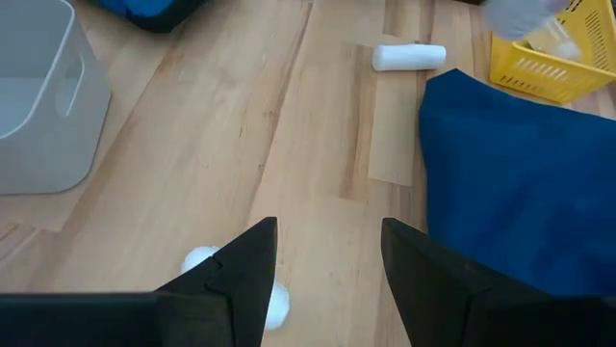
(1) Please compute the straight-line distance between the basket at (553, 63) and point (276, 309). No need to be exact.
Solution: approx. 346 mm
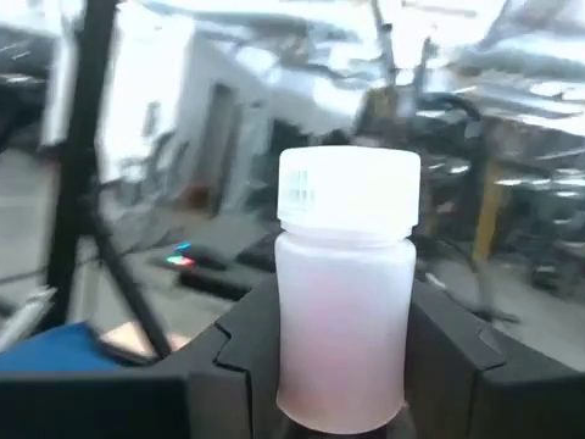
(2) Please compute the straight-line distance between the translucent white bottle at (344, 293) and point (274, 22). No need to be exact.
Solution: approx. 4605 mm
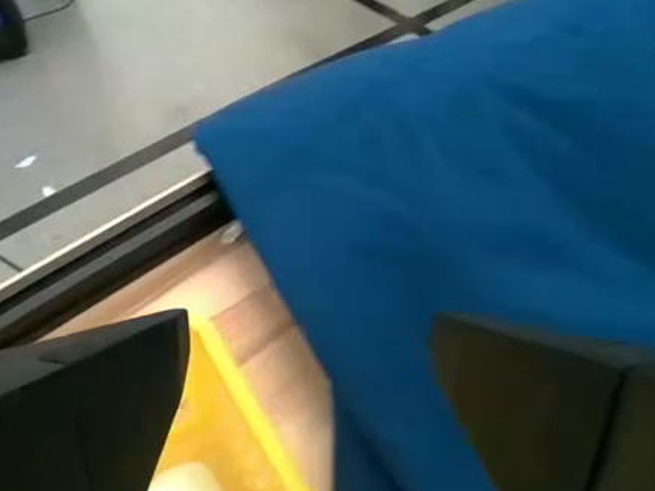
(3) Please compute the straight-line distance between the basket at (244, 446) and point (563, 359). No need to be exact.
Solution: approx. 114 mm
